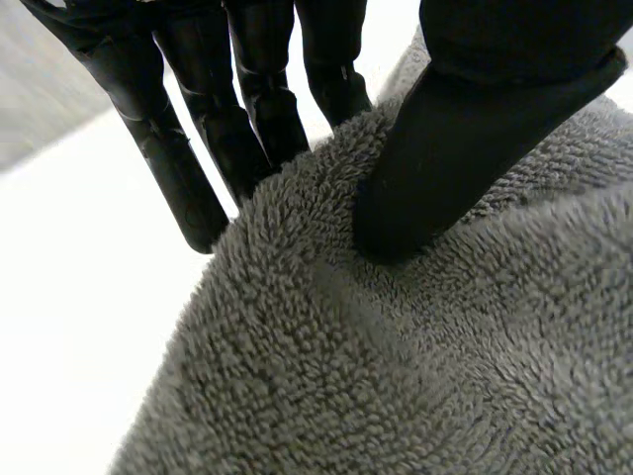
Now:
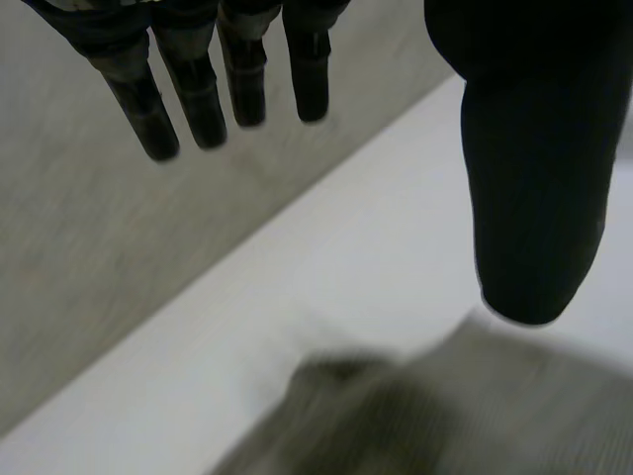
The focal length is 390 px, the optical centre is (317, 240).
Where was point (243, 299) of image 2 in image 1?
out of view
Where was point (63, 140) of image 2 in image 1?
out of view
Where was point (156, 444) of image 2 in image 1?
out of view
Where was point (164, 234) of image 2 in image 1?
out of view
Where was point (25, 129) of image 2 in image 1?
out of view
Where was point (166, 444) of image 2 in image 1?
out of view
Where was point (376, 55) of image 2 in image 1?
out of view
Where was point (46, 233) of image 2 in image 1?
out of view
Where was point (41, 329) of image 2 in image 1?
out of view
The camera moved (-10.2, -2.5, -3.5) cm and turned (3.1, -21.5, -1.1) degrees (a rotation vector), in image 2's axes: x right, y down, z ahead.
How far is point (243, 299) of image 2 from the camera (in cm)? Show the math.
In image 1: out of view, so can't triangulate
Depth by eye ≈ 51.4 cm
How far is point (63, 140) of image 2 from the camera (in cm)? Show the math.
In image 1: out of view, so can't triangulate
Depth by eye ≈ 50.6 cm
